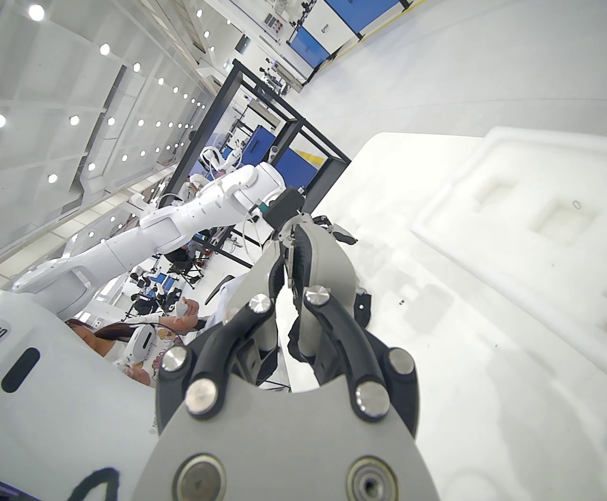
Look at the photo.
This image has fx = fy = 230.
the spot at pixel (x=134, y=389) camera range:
390 mm
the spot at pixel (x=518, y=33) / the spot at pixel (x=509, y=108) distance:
645 mm
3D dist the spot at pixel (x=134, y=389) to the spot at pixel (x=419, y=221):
580 mm
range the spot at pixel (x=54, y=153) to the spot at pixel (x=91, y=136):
937 mm
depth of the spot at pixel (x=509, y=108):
1014 mm
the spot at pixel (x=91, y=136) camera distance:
4221 mm
